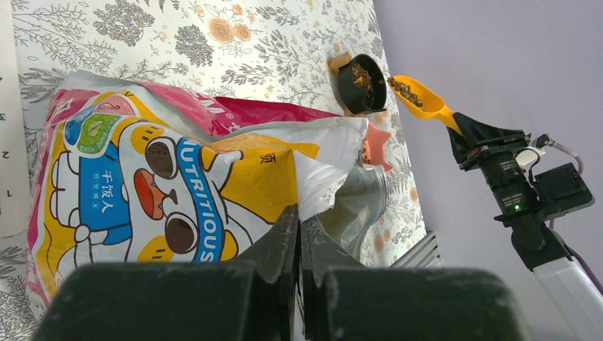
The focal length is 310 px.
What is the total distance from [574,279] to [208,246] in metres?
0.53

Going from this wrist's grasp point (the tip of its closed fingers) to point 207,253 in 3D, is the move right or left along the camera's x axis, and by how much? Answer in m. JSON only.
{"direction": "left", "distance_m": 0.050}

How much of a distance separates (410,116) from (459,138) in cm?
27.4

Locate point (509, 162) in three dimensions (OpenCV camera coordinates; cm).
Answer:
(35.6, -2.0, 52.3)

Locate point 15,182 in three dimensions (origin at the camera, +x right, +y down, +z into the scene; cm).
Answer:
(-27.8, 0.8, 29.3)

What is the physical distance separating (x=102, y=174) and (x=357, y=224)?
207 mm

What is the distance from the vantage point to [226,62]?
18.74 inches

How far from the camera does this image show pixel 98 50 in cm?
35.7

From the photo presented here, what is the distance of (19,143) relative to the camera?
0.30m

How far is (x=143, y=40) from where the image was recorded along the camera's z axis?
1.291 ft

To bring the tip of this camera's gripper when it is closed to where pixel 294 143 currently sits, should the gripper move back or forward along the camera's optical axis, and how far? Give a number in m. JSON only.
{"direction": "forward", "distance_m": 0.037}

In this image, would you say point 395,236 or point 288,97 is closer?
point 288,97

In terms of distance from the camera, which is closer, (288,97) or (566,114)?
(288,97)

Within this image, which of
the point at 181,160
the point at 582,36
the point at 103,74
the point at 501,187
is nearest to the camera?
the point at 181,160

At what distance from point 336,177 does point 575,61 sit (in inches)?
28.83

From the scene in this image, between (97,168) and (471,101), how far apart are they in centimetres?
78.7

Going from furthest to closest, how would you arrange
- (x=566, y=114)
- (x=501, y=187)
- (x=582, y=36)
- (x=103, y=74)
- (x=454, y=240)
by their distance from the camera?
(x=454, y=240) → (x=566, y=114) → (x=582, y=36) → (x=501, y=187) → (x=103, y=74)

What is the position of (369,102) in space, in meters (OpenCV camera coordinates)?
(0.147, -0.158, 0.678)

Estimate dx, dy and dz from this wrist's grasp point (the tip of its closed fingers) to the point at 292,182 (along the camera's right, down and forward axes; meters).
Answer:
(-0.003, -0.014, 0.006)

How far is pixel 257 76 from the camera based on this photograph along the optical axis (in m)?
0.51

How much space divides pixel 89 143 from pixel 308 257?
191 millimetres

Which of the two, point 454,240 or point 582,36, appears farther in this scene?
point 454,240

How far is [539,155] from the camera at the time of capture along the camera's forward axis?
55.0 centimetres

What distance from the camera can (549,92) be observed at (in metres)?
0.64

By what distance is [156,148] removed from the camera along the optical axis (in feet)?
0.60

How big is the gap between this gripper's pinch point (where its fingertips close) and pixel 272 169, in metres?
0.03

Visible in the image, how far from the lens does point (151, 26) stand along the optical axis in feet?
1.32
